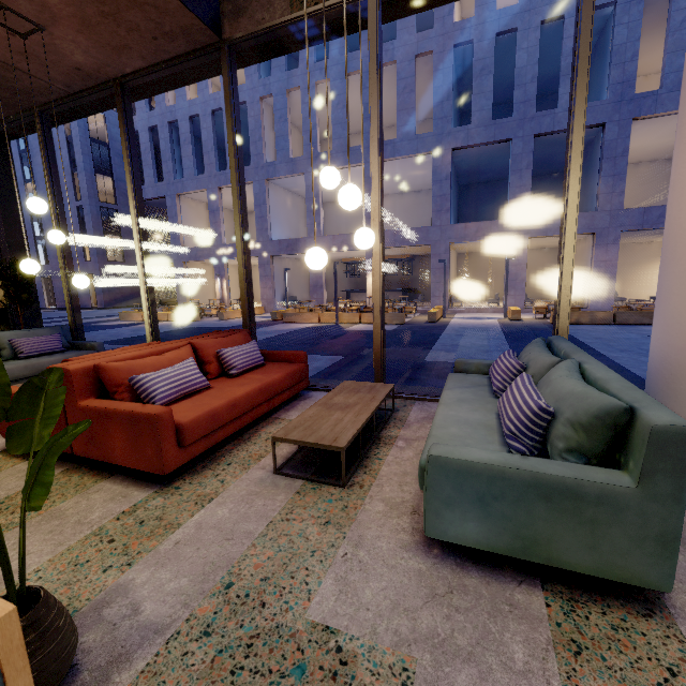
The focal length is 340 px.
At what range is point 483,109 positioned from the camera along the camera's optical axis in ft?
58.7

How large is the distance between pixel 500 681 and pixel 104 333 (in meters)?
18.1

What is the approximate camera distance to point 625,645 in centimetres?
137

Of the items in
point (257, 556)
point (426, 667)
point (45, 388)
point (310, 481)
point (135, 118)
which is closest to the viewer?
point (426, 667)

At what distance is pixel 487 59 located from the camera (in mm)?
17484

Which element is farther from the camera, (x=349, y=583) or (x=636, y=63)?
(x=636, y=63)

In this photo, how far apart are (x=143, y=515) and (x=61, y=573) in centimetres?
49

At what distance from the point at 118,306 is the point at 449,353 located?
39847mm

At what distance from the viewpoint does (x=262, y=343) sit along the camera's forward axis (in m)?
11.4

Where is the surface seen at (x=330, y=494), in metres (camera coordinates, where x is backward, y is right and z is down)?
(-2.41, -0.09, 1.07)

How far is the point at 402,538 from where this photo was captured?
198 centimetres

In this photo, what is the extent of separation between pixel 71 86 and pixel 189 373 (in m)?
5.49

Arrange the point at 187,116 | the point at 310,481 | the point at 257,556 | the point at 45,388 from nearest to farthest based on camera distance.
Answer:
the point at 45,388 < the point at 257,556 < the point at 310,481 < the point at 187,116

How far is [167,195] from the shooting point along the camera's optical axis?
2633 cm

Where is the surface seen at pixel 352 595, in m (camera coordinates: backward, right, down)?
(-1.63, 0.04, 1.20)

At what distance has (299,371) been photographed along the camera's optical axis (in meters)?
4.28

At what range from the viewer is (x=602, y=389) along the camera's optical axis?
1931 millimetres

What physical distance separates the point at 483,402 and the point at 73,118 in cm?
840

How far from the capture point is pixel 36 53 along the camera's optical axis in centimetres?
455

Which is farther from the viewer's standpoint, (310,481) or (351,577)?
(310,481)

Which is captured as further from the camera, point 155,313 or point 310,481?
point 155,313

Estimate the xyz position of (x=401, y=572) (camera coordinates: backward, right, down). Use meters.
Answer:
(-1.75, 0.30, 1.17)

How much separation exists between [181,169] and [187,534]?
30.7m
